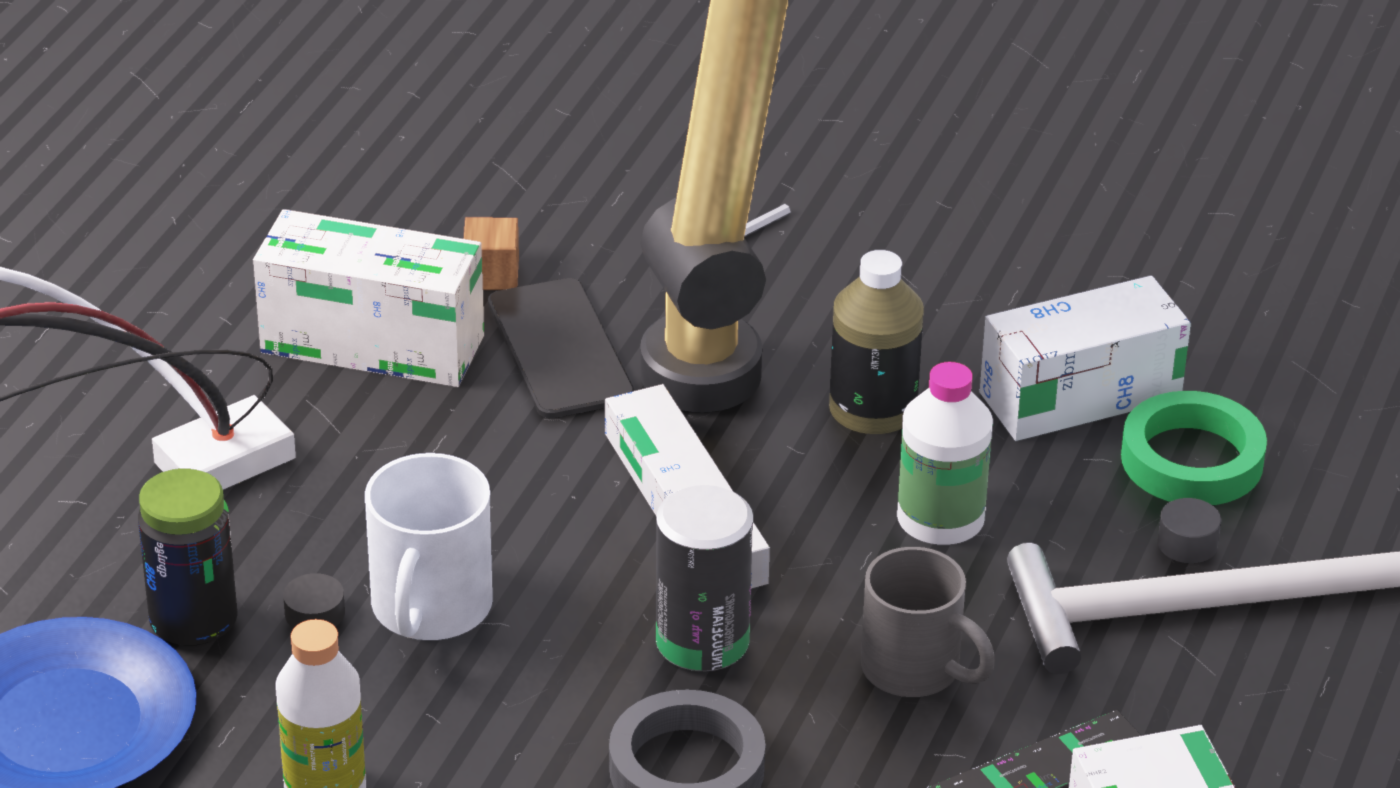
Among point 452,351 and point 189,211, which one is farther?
point 189,211

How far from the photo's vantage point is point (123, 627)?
2.547 m

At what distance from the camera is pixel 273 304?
2782 millimetres

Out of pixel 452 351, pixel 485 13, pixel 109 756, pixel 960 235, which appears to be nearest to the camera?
pixel 109 756

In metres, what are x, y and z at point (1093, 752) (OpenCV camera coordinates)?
(0.255, 0.233, 2.357)

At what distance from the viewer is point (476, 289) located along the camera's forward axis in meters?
2.790

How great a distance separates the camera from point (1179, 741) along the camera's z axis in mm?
2366

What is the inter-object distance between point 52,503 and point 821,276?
641mm

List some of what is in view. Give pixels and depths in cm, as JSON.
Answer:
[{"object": "box", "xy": [370, 297], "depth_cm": 275.3}, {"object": "mug", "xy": [429, 546], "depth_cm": 251.0}]

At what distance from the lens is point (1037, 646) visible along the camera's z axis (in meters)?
2.556

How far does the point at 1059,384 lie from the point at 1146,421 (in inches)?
2.80

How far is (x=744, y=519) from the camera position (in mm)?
2484

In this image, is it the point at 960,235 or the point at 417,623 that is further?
the point at 960,235

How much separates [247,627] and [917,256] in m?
0.668

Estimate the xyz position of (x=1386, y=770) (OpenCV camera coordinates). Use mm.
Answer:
(468, 256, 2476)

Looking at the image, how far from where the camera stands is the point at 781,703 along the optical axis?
2.520m

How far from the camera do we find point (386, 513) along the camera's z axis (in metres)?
2.580

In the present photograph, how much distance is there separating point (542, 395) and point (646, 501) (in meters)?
0.139
